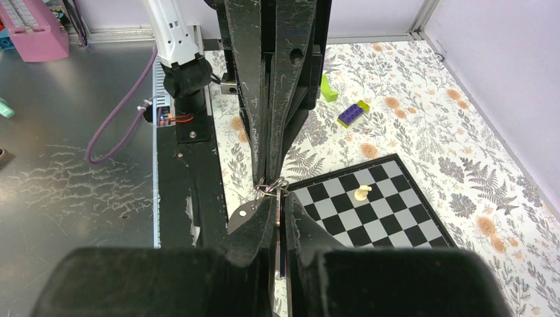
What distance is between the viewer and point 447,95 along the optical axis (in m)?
0.79

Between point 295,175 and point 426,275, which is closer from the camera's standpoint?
point 426,275

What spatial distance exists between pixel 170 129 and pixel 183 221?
0.21 metres

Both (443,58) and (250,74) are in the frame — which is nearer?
(250,74)

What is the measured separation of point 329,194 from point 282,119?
1.348 ft

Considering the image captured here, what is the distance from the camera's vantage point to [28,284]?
43.9 centimetres

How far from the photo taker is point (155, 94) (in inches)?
26.13

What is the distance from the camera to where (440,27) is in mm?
897

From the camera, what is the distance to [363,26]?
3.075 ft

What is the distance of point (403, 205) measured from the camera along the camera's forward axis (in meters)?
0.57

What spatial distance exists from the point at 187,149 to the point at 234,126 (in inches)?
4.56

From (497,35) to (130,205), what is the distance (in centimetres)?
94.6

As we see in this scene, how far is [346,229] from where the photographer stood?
0.53 meters

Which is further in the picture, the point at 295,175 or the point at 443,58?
the point at 443,58

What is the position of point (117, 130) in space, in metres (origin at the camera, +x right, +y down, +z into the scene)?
(-0.351, -0.067, 0.601)

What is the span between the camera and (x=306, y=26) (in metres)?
0.16

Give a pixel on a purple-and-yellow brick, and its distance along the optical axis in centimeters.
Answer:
[352,114], 68.4 centimeters

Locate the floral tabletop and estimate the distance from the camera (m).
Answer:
(430, 92), 0.786 m

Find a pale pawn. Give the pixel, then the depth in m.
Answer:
[361,191], 0.556 m

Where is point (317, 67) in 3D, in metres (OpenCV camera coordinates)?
(0.024, -0.065, 0.196)
